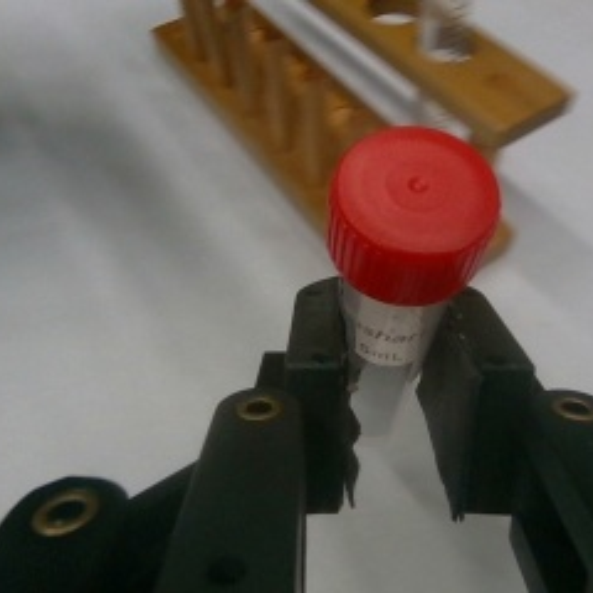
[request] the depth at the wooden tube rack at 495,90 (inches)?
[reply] It's roughly 7.0 in from the lens.
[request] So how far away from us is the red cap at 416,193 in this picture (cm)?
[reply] Its depth is about 5.3 cm.
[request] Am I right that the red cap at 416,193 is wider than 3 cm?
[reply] No
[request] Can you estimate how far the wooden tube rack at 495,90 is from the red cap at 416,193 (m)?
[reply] Best guess: 0.146 m.
